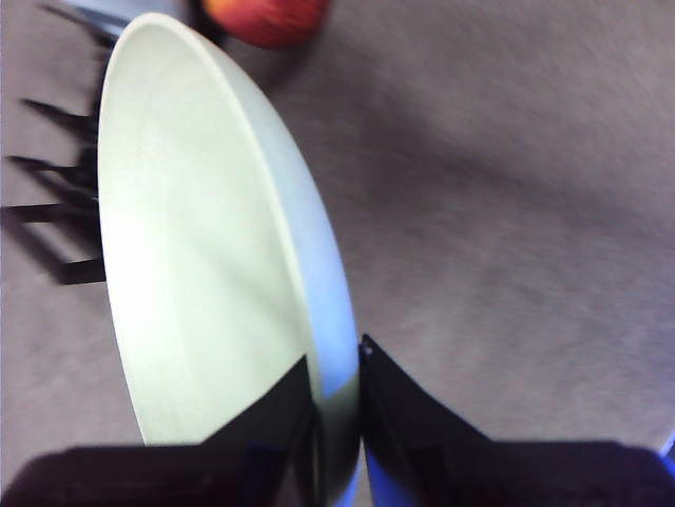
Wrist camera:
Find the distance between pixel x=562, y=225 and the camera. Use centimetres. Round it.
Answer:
25 cm
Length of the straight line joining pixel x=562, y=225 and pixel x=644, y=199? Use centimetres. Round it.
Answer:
4 cm
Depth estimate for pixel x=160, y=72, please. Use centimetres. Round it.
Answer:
17 cm
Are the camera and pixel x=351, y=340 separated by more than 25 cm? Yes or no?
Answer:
no
